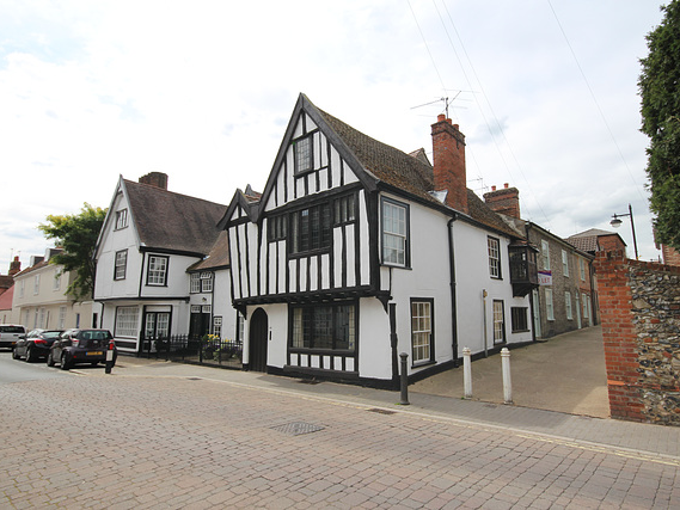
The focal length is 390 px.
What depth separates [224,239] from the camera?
25.1m

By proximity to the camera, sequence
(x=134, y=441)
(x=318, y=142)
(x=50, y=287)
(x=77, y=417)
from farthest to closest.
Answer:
(x=50, y=287) > (x=318, y=142) > (x=77, y=417) > (x=134, y=441)

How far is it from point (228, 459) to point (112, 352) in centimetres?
1312

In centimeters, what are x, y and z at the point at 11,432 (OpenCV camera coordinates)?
(-597, 324, 735)

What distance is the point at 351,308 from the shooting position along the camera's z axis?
40.5 ft

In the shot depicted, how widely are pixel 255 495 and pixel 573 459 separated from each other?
181 inches

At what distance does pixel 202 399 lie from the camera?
10313mm

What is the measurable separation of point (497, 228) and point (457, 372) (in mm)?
7700

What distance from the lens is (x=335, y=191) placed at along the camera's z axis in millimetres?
12547

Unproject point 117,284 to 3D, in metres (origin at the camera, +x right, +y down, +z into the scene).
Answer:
(-13.62, 1.82, 24.53)

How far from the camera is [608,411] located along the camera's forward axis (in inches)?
312

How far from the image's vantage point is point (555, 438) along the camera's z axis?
21.6 feet

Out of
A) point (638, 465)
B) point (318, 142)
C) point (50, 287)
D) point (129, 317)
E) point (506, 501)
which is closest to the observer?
point (506, 501)

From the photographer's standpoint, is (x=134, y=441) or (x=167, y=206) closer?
(x=134, y=441)

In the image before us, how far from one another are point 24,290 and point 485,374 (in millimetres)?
46833

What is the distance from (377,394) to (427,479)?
586 centimetres

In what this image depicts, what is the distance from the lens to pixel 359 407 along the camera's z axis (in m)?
9.25

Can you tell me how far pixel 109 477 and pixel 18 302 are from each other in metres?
48.2

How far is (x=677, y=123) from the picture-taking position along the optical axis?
599 centimetres

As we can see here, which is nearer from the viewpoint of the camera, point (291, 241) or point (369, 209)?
point (369, 209)

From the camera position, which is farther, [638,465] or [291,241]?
[291,241]

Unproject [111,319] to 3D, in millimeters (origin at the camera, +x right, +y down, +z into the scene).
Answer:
(-14639, 4134, 25682)

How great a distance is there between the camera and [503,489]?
15.2 ft
